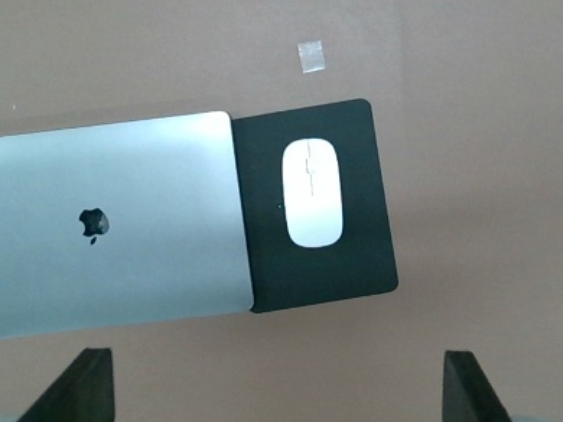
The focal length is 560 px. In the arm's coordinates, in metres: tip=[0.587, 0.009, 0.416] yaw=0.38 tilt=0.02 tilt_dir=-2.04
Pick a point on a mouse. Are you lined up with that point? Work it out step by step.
Mouse: pixel (312, 188)
Going straight down, the gripper lands at: (311, 171)
Error right in the picture ≈ 0.001 m
Error up in the picture ≈ -0.018 m
Picture right, in the arm's axes = (cos(yaw), sin(yaw)) = (cos(0.38), sin(0.38)) = (0.929, 0.371)
Picture up, in the arm's axes = (-sin(yaw), cos(yaw)) = (-0.371, 0.929)
Move = error right × picture right + error up × picture up = 0.001 × (0.929, 0.371) + (-0.018) × (-0.371, 0.929) = (0.008, -0.016) m
Target = tip + move = (0.587, 0.009) + (0.008, -0.016) = (0.595, -0.007) m
Distance to move = √(0.008² + (-0.016)²) = 0.018 m
Lined up (within 0.02 m)? 0.018 < 0.02, so yes
